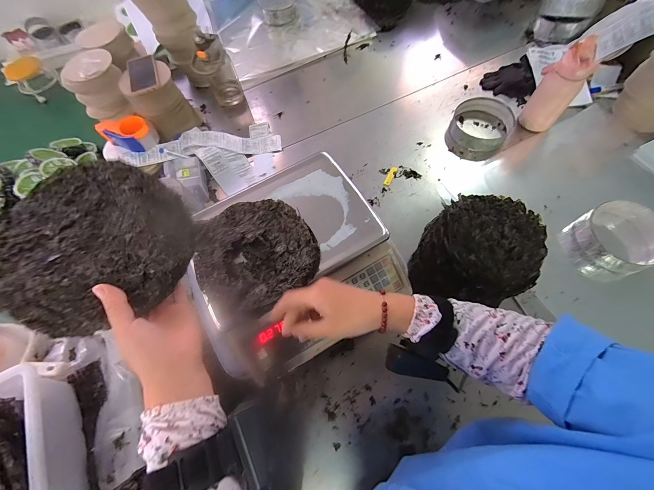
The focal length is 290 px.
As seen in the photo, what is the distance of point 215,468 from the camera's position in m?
0.252

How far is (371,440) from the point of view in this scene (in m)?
0.620

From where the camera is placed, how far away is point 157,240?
32.7cm

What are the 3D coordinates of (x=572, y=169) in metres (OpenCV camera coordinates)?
(0.891, -0.274, 1.043)

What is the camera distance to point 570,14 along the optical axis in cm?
108.7

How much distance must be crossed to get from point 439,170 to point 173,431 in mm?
921

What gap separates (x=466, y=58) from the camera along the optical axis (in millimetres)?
1423

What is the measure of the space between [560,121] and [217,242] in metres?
1.191

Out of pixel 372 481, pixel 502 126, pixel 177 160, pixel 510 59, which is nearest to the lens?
pixel 372 481

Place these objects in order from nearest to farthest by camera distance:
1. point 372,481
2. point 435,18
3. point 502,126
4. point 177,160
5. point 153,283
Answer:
point 153,283 < point 372,481 < point 177,160 < point 502,126 < point 435,18

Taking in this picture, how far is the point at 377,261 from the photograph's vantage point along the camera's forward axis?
20.70 inches

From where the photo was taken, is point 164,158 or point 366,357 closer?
point 366,357

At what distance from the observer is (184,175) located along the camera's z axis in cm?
86.5

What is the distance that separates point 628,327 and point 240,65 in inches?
80.91

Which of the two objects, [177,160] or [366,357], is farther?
[177,160]

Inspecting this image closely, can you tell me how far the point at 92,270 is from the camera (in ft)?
1.006

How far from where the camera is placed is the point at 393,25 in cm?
128.2

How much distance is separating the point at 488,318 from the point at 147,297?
37.3 cm

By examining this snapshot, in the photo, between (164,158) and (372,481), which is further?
(164,158)

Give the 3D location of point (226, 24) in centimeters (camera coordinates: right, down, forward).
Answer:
(-45.2, -98.8, 128.7)

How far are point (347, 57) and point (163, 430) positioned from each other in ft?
4.532

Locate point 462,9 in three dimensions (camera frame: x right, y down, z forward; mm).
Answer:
(607, -1058, 1287)

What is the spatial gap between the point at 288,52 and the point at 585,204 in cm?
136.9
